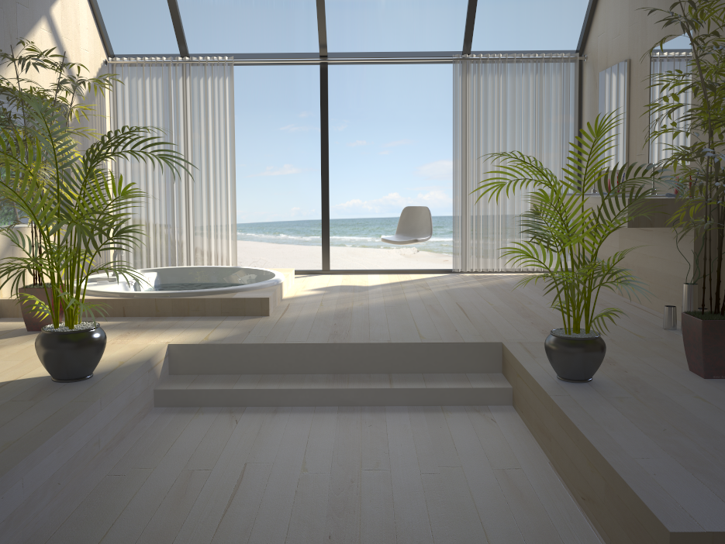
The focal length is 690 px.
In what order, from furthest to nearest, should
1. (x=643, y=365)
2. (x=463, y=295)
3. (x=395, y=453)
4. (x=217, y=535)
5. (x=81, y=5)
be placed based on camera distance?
(x=81, y=5) → (x=463, y=295) → (x=643, y=365) → (x=395, y=453) → (x=217, y=535)

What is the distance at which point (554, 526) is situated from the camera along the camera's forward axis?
2312 millimetres

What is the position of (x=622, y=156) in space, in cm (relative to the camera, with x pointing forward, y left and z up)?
(550, -209, 93)

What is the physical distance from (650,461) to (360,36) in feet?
51.2

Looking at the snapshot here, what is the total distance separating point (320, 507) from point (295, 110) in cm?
1491

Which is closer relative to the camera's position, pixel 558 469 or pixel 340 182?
pixel 558 469

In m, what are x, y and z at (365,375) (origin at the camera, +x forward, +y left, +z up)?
(3.78, -0.02, -0.56)

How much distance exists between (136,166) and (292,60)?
182cm

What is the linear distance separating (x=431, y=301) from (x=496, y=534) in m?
2.93

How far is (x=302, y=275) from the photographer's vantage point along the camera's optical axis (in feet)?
22.0

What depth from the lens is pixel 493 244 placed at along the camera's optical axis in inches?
260

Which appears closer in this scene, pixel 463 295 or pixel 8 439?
pixel 8 439

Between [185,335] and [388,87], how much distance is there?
13568mm

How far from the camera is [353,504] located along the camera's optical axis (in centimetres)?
247

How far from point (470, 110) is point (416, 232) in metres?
1.29

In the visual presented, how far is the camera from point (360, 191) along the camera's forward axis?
16868 mm

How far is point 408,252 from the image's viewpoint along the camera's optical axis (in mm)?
17017

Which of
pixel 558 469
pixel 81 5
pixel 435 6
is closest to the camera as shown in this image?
pixel 558 469

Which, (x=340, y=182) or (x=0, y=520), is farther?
(x=340, y=182)

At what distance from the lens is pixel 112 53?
649 centimetres

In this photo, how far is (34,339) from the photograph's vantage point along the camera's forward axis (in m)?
3.93

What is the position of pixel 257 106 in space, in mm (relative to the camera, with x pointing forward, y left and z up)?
(16313, 2541, 3986)

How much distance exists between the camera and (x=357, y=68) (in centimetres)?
1650
